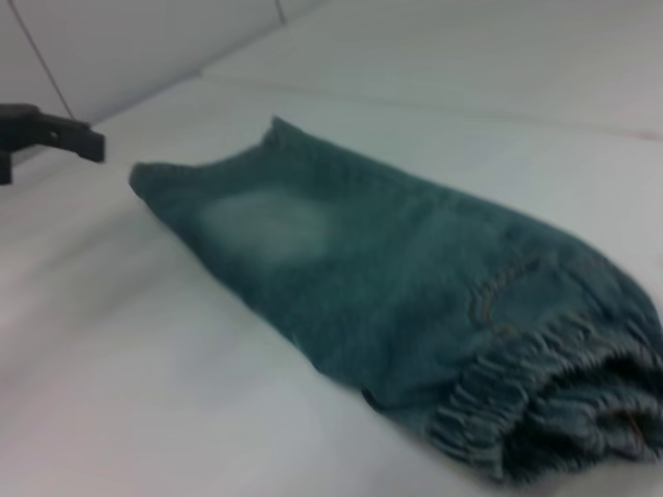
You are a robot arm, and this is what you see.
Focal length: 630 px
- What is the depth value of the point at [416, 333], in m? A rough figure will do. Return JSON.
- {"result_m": 0.35}
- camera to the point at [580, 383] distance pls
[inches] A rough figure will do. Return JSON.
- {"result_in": 11}
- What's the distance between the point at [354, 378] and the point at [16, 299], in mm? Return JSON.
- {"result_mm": 357}
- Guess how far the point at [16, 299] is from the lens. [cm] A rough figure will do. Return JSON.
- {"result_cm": 55}
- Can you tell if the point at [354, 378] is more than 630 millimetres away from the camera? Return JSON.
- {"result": false}
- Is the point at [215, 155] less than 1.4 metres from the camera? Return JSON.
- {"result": true}
